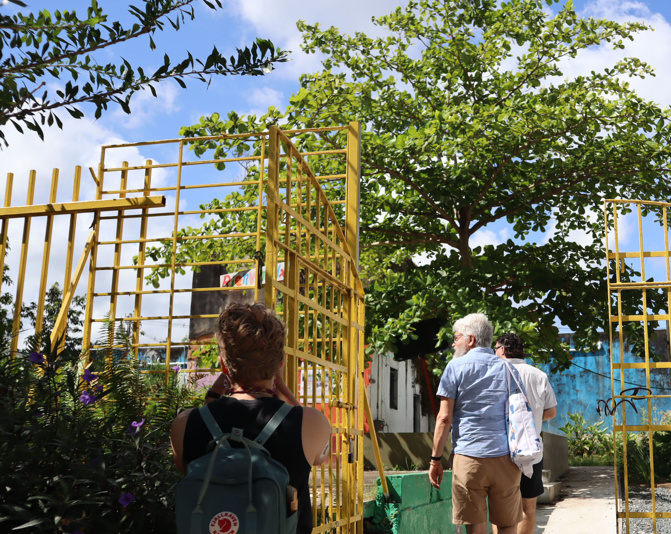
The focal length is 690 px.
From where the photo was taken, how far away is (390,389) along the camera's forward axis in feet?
67.6

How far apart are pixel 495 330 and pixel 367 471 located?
3.40 m

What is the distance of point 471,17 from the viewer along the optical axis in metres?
12.6

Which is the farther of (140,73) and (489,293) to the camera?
(489,293)

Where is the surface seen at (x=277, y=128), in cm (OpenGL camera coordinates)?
(-31, 74, -372)

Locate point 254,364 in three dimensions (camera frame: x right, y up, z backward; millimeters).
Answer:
(-276, -334, -2374)

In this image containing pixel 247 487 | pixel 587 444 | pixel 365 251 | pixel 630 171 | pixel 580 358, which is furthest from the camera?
pixel 580 358

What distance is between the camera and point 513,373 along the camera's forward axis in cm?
479

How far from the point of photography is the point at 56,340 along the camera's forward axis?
3623 millimetres

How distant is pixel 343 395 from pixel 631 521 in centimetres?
569

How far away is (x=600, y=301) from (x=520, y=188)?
252cm

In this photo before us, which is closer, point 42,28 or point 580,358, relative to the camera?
point 42,28

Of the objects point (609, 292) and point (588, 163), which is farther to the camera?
point (588, 163)

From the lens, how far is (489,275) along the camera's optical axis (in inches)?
451

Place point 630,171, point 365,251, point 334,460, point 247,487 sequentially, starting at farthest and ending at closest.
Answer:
point 365,251, point 630,171, point 334,460, point 247,487

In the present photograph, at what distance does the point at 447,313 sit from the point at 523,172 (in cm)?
297

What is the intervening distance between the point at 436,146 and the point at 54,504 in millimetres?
9120

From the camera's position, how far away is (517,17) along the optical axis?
12.4 metres

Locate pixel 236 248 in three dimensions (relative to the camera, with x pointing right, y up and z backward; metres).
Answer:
(-1.73, 0.32, -12.08)

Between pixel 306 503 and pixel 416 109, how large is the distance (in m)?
10.8

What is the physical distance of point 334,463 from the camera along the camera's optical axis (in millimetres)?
7404

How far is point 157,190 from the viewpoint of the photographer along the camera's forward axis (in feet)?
22.1

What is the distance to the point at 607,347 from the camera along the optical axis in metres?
25.2
